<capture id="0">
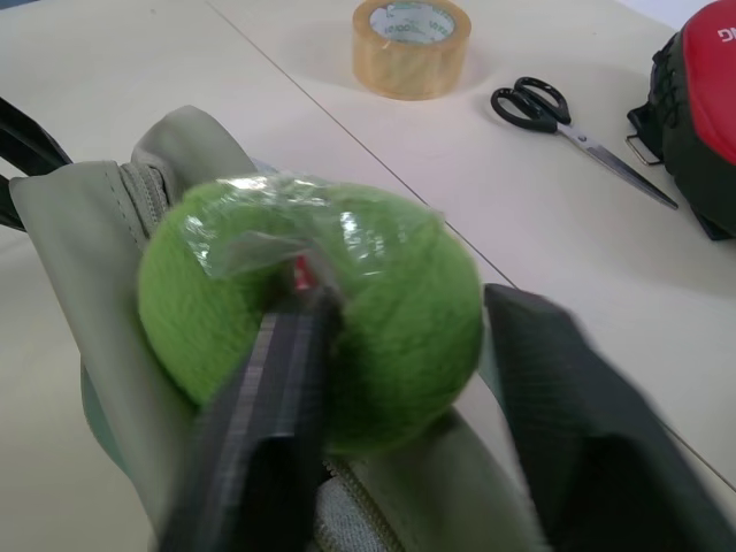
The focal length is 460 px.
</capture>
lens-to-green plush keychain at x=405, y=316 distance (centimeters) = 8.5
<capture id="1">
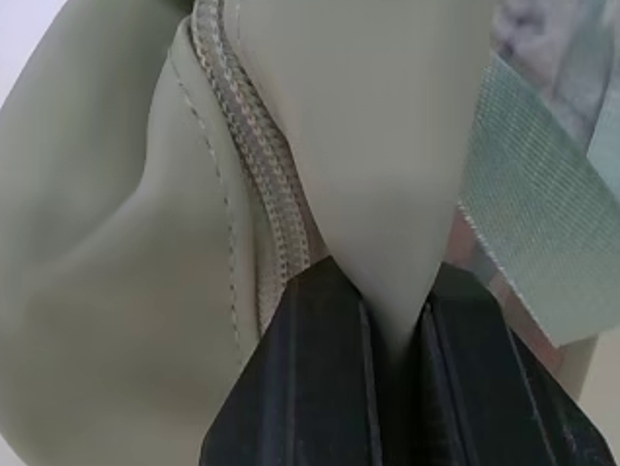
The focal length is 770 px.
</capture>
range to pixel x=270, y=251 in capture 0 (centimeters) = 9.4
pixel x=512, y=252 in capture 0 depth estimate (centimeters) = 31.1
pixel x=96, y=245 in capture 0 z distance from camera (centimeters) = 12.0
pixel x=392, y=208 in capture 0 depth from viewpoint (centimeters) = 9.5
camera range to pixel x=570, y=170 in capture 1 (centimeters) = 11.9
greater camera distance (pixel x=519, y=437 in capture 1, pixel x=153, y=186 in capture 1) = pixel x=153, y=186 in capture 1
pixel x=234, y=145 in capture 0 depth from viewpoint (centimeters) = 15.8
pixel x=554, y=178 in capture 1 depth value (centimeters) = 11.8
